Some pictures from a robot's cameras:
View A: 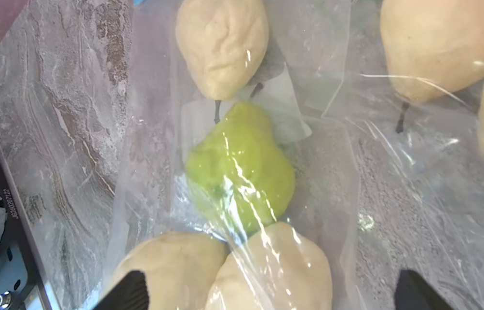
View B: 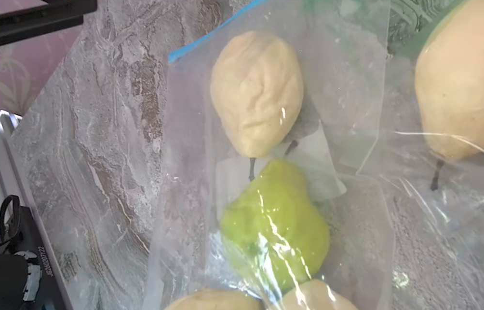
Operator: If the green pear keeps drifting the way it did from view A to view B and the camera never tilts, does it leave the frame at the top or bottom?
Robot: bottom
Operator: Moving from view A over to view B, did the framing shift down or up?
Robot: up
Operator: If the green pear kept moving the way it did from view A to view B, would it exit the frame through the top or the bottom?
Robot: the bottom
